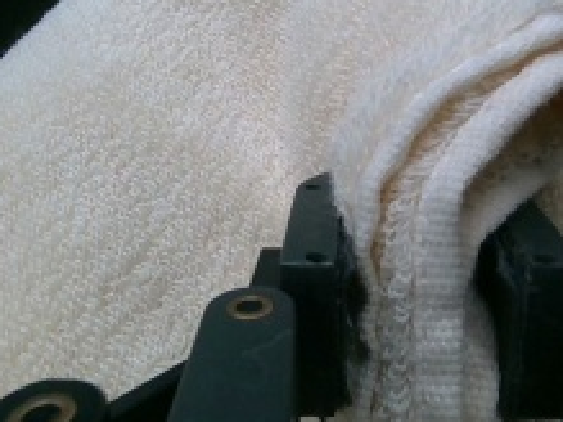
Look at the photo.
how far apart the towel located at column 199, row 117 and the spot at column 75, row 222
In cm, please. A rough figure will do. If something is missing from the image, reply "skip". 3 centimeters
